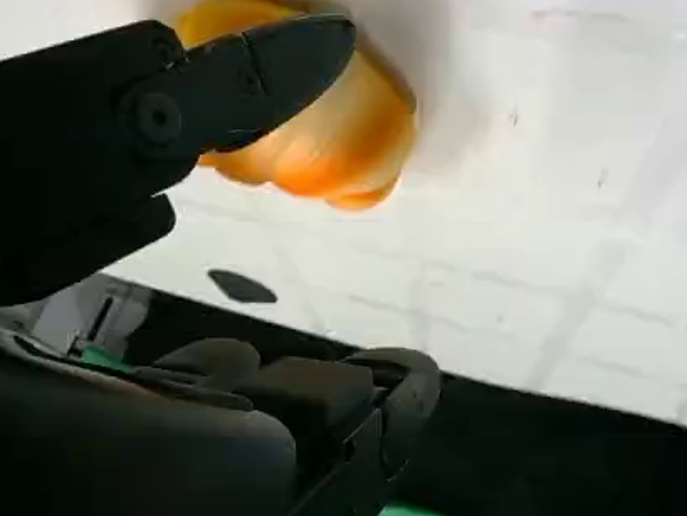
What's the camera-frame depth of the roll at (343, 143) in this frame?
20.9 centimetres

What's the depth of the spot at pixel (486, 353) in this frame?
44.6 centimetres

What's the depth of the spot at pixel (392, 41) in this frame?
21.3 centimetres

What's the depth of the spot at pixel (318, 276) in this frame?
42.5 centimetres

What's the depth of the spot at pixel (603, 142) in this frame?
22.5 centimetres

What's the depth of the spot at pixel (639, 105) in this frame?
20.4 centimetres

